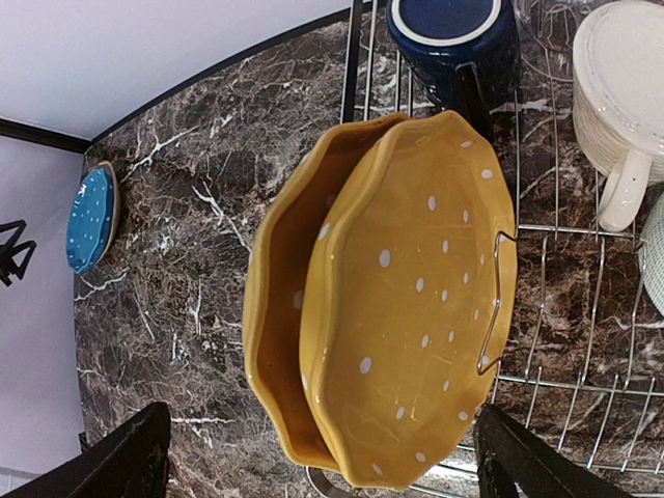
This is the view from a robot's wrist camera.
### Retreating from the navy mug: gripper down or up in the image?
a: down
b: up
a

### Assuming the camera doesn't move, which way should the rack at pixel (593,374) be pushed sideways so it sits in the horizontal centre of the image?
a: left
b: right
a

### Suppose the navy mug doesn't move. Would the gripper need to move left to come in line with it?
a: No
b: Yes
a

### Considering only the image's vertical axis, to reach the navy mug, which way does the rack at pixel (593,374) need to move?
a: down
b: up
b

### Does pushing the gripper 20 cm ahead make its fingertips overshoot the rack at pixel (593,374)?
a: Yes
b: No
a

